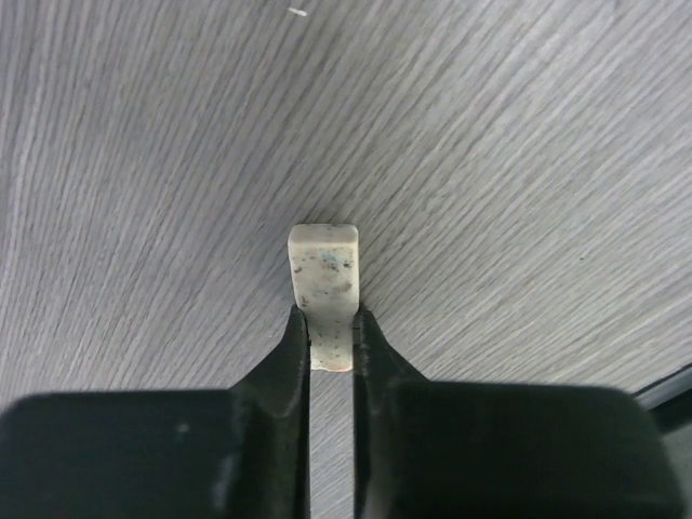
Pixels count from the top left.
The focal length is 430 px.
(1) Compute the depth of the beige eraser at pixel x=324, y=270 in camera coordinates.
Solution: Approximately 12.7 centimeters.
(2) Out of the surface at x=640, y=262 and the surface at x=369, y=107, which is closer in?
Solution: The surface at x=369, y=107.
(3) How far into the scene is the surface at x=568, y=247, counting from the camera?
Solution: Approximately 12.9 centimeters.
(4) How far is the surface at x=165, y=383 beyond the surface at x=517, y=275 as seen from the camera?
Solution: Approximately 4.8 centimeters.
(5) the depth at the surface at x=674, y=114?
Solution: Approximately 10.4 centimeters.
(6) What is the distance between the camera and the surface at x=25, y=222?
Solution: Approximately 14.0 centimeters.
